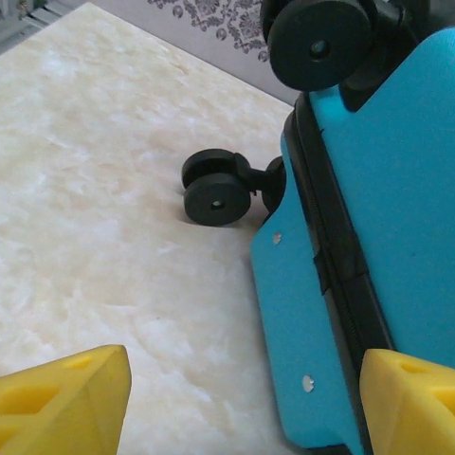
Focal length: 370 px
- Which side of the wheel at pixel column 216, row 194, left or right, should a spoon go if it must sit between the wheel at pixel column 216, row 194 and the luggage at pixel column 439, row 190 in the picture?
- right
- Were this image turned on its side clockwise, would the wheel at pixel column 216, row 194 be shown above or below the luggage at pixel column 439, row 190?
- above
- If the camera's far clipping plane were pulled steadily inward, which of the wheel at pixel column 216, row 194 or the luggage at pixel column 439, row 190 would get clipped first?
- the wheel
- If the wheel at pixel column 216, row 194 gets picked up only if it is not farther from the camera than the luggage at pixel column 439, row 190, does the wheel at pixel column 216, row 194 get picked up?
- no
